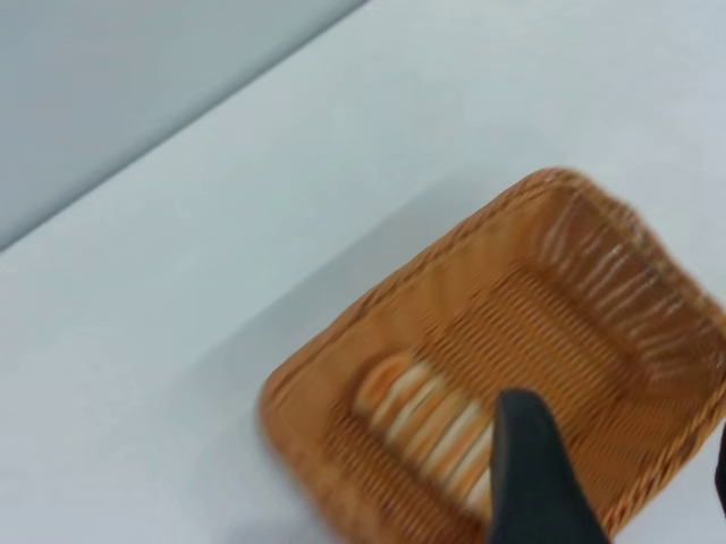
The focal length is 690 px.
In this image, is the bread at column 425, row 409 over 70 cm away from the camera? No.
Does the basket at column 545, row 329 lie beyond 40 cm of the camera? Yes.
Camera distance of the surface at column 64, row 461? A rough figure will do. Estimated at 49 cm.
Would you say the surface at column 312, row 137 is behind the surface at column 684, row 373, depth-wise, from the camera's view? Yes.
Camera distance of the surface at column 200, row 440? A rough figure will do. I'd estimate 50 cm.
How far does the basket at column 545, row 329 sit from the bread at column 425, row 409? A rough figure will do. Best guess: 13 cm.
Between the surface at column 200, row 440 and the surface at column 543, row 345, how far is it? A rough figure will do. About 27 cm.
